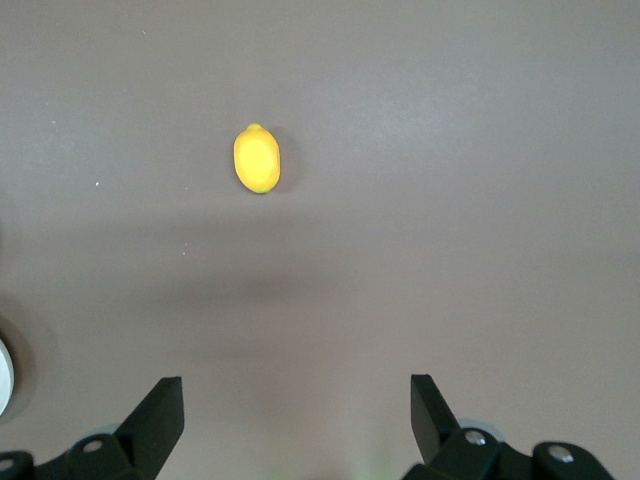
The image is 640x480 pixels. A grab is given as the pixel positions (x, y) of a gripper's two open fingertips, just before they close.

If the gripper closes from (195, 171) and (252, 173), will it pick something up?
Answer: No

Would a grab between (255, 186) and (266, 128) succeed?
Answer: No

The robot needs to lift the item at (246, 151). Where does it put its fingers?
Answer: [[230, 158], [289, 161]]

